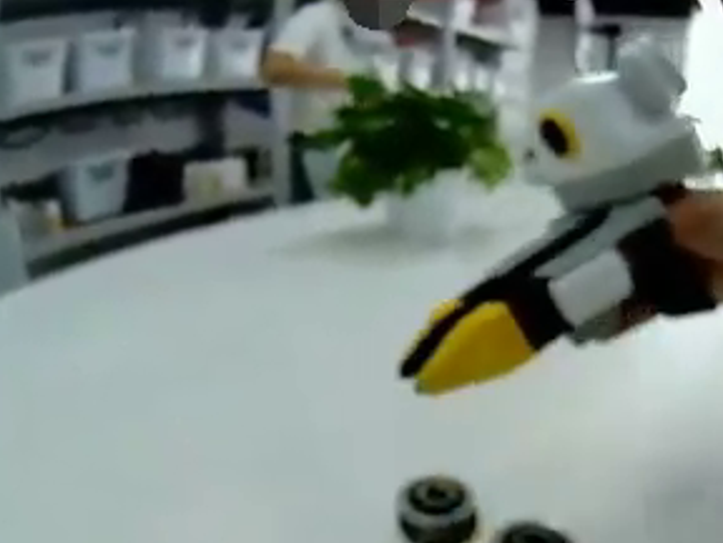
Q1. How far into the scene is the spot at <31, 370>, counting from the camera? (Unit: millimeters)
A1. 523 mm

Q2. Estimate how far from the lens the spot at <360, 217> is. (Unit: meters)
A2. 1.231 m

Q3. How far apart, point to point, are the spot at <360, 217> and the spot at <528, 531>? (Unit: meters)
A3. 1.043 m

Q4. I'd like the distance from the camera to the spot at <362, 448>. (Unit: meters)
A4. 0.337 m

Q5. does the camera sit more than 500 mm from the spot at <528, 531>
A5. no

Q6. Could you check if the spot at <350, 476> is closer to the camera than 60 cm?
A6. yes

